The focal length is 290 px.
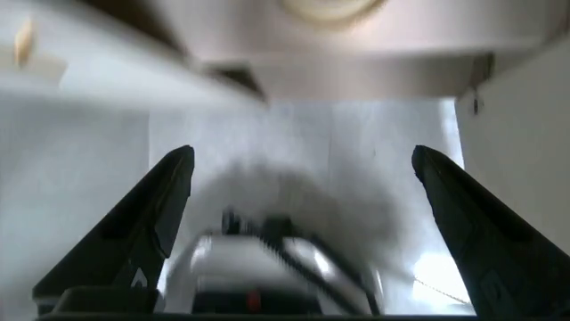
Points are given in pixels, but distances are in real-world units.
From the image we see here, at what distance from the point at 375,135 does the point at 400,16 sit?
0.43m

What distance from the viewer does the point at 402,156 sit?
702mm

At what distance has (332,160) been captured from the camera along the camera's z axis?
29.53 inches

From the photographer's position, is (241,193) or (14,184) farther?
(241,193)

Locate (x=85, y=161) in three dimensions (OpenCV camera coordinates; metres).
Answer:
(-0.486, 0.003, 0.714)

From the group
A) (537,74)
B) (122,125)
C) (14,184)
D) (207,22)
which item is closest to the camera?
(537,74)

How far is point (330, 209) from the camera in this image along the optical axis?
0.76 m

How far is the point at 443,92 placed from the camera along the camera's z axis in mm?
565

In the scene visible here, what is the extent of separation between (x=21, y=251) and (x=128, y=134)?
0.36m

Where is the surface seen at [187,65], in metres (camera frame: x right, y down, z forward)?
(-0.128, -0.126, 0.389)

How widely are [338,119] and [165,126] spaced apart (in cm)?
51.1

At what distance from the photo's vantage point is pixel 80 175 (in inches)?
27.83

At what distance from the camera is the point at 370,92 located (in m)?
0.62

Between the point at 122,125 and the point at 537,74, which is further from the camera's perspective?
the point at 122,125

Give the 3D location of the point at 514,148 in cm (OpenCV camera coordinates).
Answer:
(24.8, -1.3, 31.4)

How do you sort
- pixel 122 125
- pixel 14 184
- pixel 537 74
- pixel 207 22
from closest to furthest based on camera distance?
pixel 537 74, pixel 207 22, pixel 14 184, pixel 122 125

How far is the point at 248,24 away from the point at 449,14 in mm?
228

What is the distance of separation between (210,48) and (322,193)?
486mm

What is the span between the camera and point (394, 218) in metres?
0.71

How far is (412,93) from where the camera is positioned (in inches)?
23.34

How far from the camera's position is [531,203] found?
29.4 cm

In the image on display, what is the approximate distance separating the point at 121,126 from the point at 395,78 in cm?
71.2
